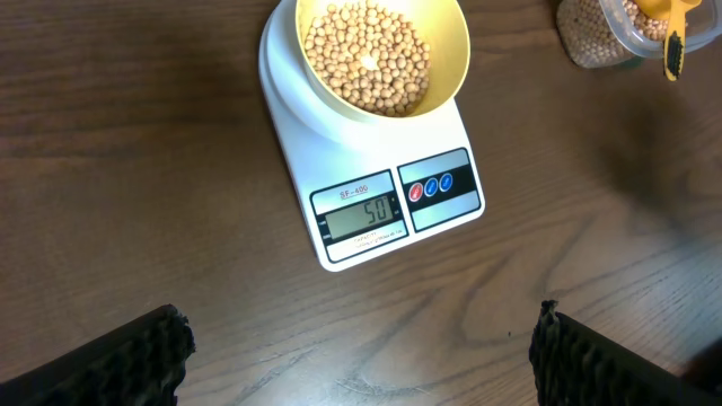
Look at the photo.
Is the button at (447, 181) less than 9.2 centimetres away from the gripper tips or not?
Options: No | Yes
=> No
how far left or right do the fingers have to go to be in line with the grey display
=> 0.4 centimetres to the right
Robot self-check: advance 46 centimetres in gripper direction; still short of the scale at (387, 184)?
Options: No | Yes
=> No
Align with the bowl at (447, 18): left or right?
Options: left | right
=> right
